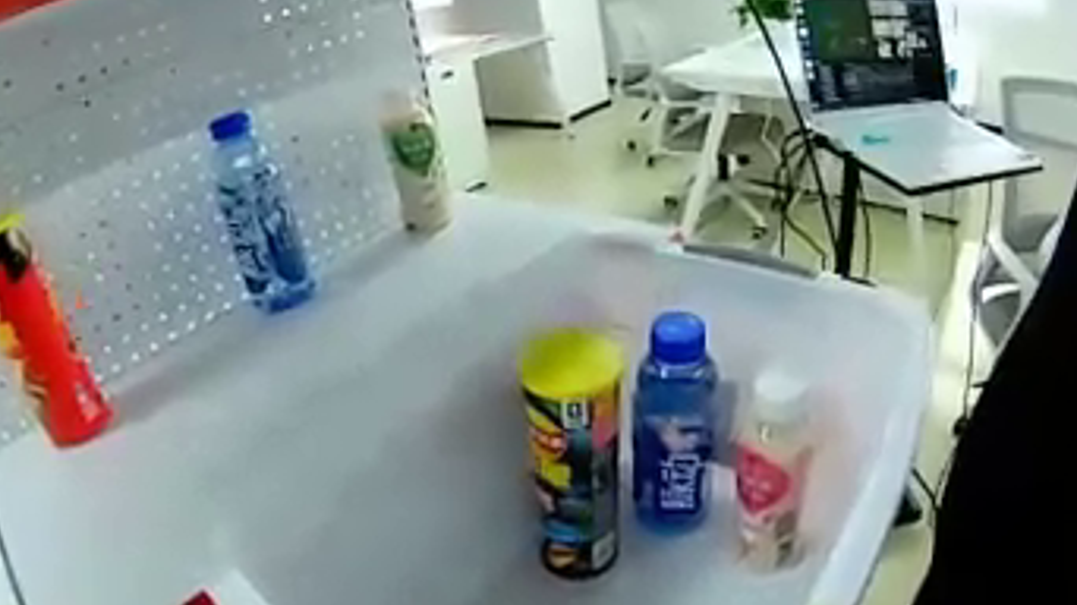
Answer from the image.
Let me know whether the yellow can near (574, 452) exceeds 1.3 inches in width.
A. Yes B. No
A. Yes
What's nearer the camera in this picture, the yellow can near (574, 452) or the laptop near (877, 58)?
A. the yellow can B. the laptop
A. the yellow can
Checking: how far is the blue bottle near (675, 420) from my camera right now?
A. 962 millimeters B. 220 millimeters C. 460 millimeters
C. 460 millimeters
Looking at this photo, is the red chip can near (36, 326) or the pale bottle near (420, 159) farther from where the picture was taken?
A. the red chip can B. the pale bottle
B. the pale bottle
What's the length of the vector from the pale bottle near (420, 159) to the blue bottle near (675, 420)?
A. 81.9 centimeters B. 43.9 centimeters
B. 43.9 centimeters
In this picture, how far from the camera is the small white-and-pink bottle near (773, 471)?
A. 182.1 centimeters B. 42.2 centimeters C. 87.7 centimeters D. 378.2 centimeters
B. 42.2 centimeters
